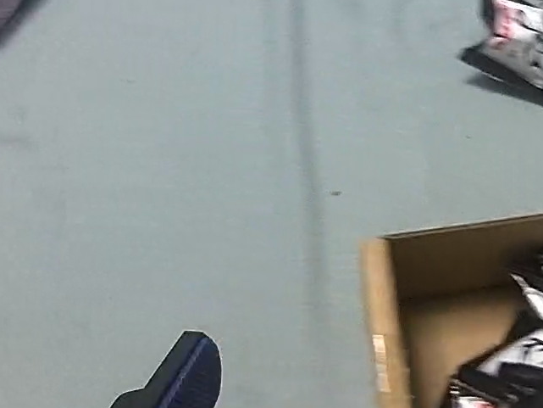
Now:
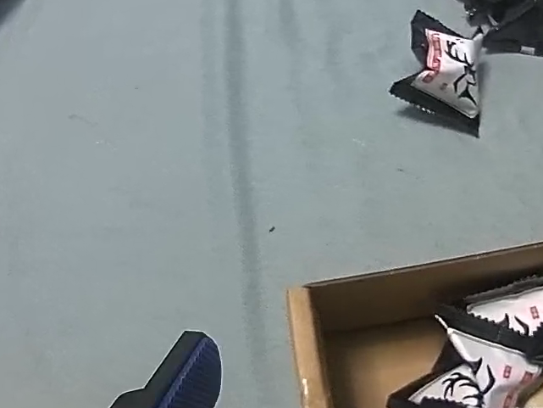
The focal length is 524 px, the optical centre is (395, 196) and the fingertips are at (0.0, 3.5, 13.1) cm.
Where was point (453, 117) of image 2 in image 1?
[521, 86]
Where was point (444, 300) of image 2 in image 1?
[519, 262]
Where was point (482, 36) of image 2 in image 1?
out of view
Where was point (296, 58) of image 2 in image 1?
[360, 26]
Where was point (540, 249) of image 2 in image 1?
out of view
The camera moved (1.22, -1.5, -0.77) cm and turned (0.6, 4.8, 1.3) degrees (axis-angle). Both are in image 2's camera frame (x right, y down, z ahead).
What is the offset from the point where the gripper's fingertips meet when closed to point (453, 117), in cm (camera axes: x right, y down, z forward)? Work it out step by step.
In image 1: (521, 86)
Lens distortion: too large to triangulate
Depth ~ 30.4 cm
Right of the camera = (x - centre x) * depth / focal length = (453 - 395) * 30.4 / 524 = 3.4 cm
Down from the camera = (y - centre y) * depth / focal length = (117 - 196) * 30.4 / 524 = -4.6 cm
Offset = (right, down, depth) - fingertips = (3.4, -4.6, 30.4) - (0.0, 3.5, 13.1) = (3.4, -8.1, 17.3) cm
Would closing now pinch that exact spot? no
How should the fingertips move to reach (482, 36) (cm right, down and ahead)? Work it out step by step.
In image 1: out of view, so can't triangulate
Depth ~ 32.4 cm
Right of the camera ~ 5.6 cm
Down from the camera ~ -10.3 cm
Offset = (right, down, depth) - fingertips = (5.6, -10.3, 32.4) - (0.0, 3.5, 13.1) = (5.6, -13.8, 19.3) cm
Would closing now pinch that exact spot? no
